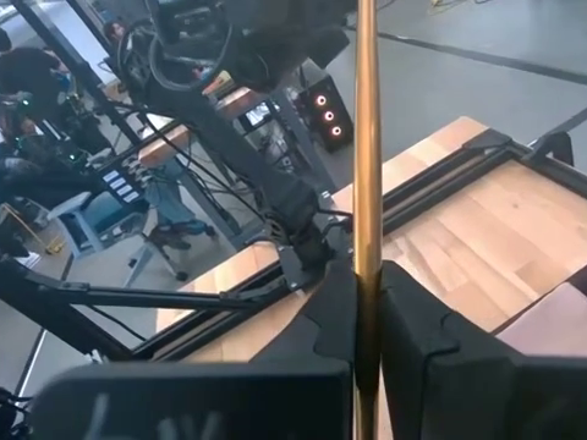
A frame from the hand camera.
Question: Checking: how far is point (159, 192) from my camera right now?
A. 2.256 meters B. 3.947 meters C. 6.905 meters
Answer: A.

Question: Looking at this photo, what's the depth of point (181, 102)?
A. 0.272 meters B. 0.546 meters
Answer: B.

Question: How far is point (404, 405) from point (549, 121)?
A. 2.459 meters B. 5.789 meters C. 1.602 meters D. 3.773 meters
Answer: A.

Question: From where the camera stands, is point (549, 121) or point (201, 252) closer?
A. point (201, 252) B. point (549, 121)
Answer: B.

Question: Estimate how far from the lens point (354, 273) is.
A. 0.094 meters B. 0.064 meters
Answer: A.

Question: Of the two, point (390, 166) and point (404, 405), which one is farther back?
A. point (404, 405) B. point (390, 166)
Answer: B.

